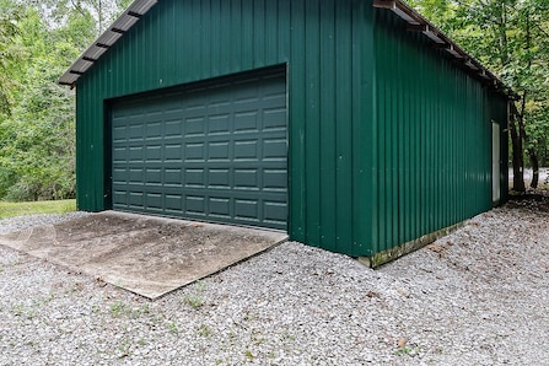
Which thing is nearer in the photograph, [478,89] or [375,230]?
[375,230]

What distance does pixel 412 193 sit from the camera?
5.47 m

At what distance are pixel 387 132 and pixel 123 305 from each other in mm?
3472

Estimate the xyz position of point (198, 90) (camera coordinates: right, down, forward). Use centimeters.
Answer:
(-124, -150, 619)

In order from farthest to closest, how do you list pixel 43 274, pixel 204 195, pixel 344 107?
pixel 204 195, pixel 344 107, pixel 43 274

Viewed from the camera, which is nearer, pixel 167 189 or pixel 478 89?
pixel 167 189

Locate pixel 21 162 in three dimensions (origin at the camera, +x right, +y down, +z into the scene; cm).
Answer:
(-903, -72, 1301)

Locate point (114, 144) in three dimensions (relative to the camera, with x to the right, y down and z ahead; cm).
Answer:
(-320, -78, 750)

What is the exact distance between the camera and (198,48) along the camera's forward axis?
592 cm

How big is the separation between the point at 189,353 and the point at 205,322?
40 centimetres

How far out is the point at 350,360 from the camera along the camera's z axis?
111 inches

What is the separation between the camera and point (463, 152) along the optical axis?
7.60 meters

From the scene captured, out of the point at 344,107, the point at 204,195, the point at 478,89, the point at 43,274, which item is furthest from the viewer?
the point at 478,89

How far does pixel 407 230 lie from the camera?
5339mm

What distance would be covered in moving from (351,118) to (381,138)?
1.50 ft

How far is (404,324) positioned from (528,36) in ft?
32.0

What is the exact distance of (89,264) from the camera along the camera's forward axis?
415 centimetres

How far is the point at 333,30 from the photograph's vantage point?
4.64m

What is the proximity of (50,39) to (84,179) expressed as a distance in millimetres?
16452

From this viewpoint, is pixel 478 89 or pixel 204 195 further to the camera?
pixel 478 89

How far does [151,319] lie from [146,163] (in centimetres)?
446

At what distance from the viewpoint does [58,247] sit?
4.87 m

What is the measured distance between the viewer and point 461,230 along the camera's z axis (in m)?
7.26
